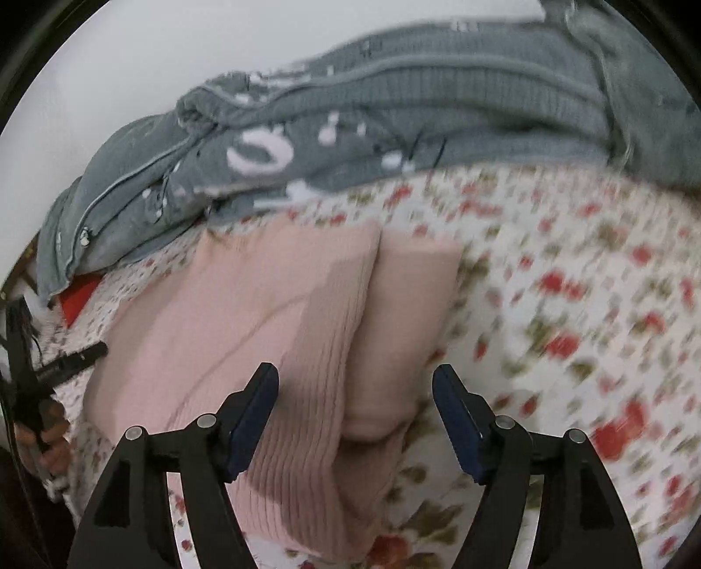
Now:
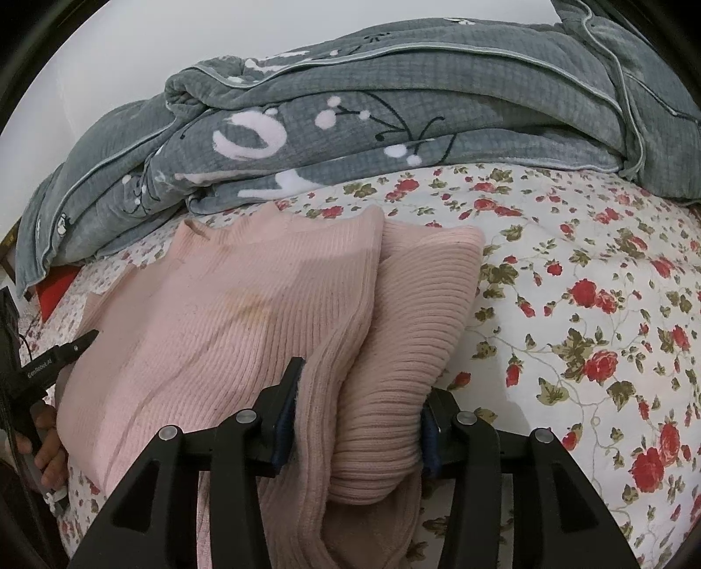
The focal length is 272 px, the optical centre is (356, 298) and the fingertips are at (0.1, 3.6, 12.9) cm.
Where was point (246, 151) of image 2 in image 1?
[258, 166]
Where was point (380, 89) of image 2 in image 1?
[374, 104]
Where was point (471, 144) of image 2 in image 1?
[460, 149]
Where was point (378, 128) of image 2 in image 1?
[374, 140]
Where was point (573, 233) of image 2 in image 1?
[549, 228]
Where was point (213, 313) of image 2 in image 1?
[237, 315]
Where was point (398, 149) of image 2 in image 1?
[394, 157]
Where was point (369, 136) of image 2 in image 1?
[366, 147]
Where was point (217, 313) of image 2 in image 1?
[240, 315]
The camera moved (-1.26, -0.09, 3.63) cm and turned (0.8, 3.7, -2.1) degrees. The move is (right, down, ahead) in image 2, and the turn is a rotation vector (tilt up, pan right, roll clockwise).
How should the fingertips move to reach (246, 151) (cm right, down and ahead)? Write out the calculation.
Match in image 1: (258, 166)
Lens distortion: too large to triangulate
Estimated depth: about 25.5 cm
Right of the camera: about -12.4 cm
Down from the camera: about -16.6 cm
From the fingertips = (right, down, depth) - fingertips = (-12.4, -16.6, 25.5) - (0.1, 3.6, 12.9) = (-12.5, -20.2, 12.6) cm
Is that point where the fingertips would close? no
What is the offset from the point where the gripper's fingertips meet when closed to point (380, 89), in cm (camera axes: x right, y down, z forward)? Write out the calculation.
Match in image 1: (374, 104)
Lens distortion: too large to triangulate
Estimated depth: about 20.9 cm
Right of the camera: about 2.4 cm
Down from the camera: about -20.8 cm
From the fingertips = (right, down, depth) - fingertips = (2.4, -20.8, 20.9) - (0.1, 3.6, 12.9) = (2.3, -24.4, 8.0) cm
Is that point where the fingertips would close? no
